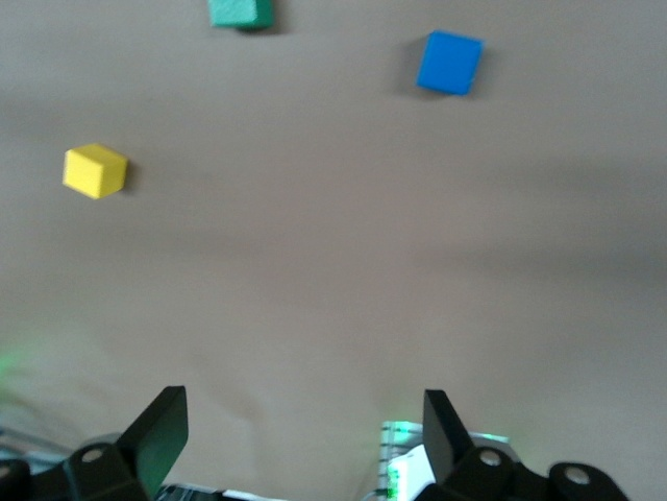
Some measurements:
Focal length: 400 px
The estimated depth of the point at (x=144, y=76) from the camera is 49.5 cm.
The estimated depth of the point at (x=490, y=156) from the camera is 46.1 cm.
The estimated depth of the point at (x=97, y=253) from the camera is 62.8 cm.
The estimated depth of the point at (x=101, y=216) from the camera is 59.8 cm.
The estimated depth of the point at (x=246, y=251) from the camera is 57.7 cm.
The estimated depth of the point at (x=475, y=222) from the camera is 49.7 cm.
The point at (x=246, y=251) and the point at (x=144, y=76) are 25.5 cm apart.
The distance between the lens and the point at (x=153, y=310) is 65.9 cm.
